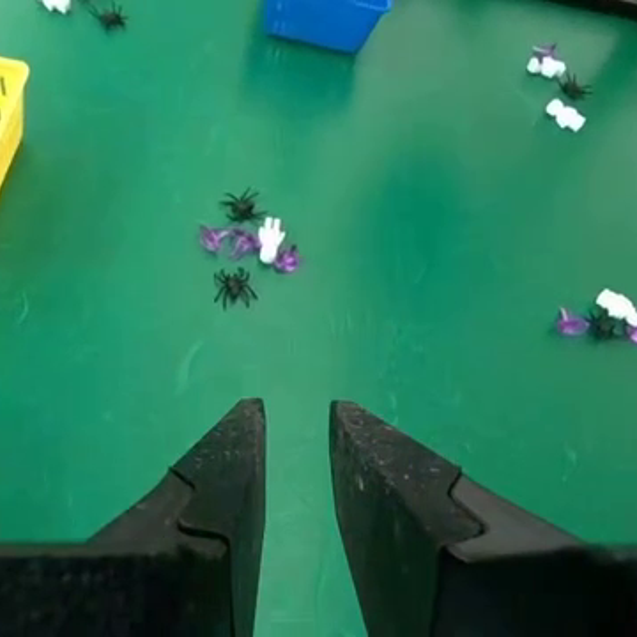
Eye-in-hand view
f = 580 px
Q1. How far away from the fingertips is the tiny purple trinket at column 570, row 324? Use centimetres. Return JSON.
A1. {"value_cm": 38.9}

